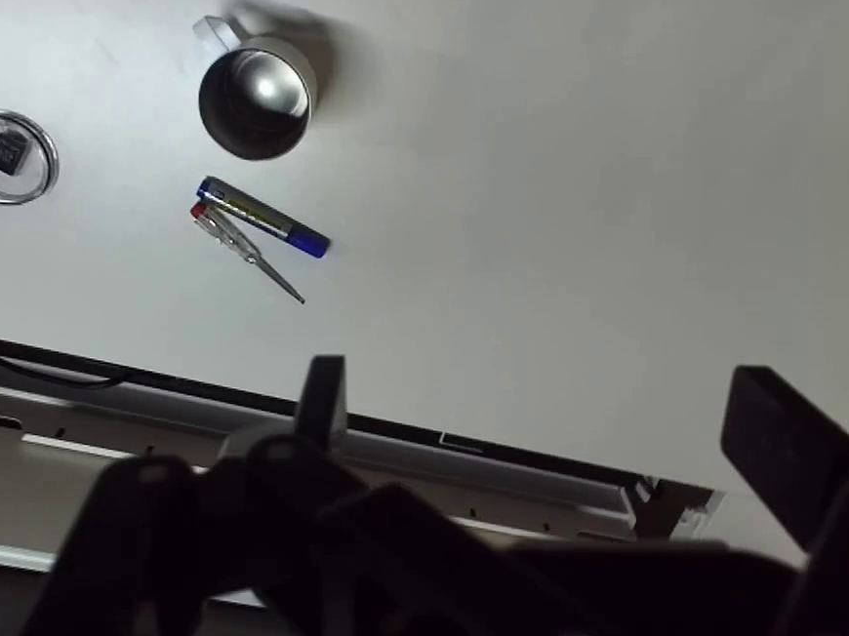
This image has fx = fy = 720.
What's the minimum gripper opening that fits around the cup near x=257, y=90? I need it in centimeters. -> 8.9 cm
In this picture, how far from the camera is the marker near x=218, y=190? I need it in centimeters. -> 65.6 cm
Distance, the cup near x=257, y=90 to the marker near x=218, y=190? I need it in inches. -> 4.0 in
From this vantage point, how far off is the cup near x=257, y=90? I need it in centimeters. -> 61.3 cm
